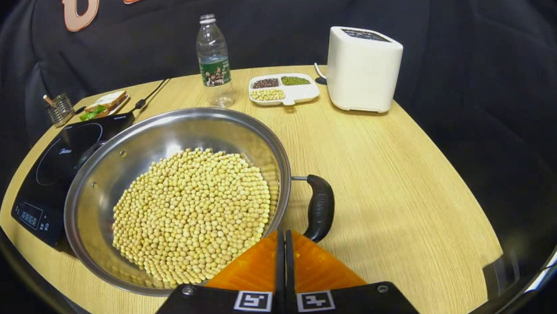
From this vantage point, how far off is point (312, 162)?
It's 30.7 centimeters away.
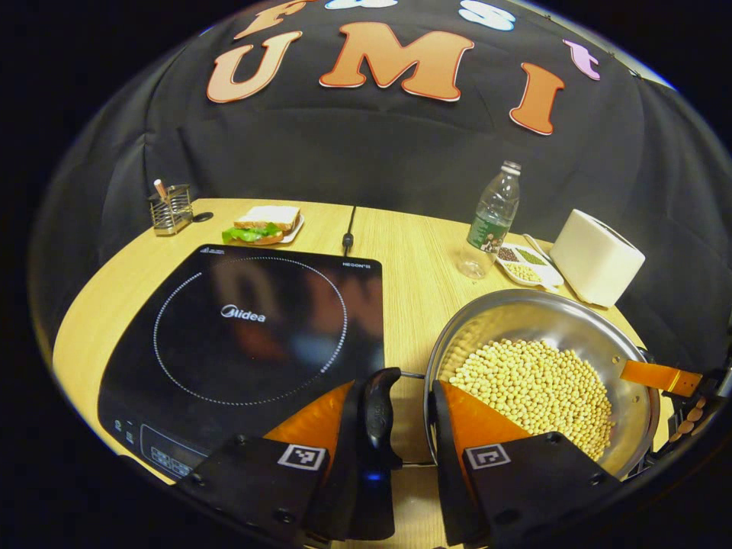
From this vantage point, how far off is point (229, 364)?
It's 16.2 centimeters away.
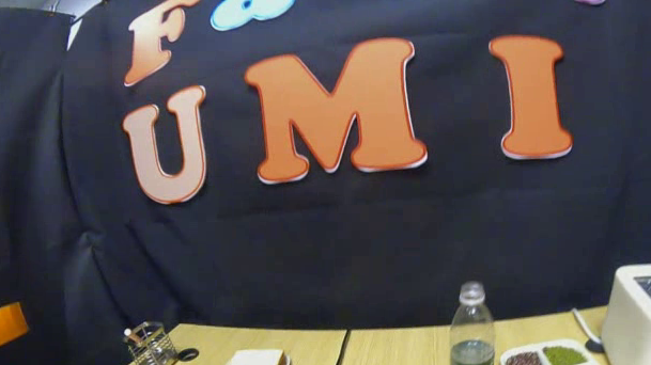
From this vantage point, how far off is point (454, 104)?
It's 63.2 centimeters away.
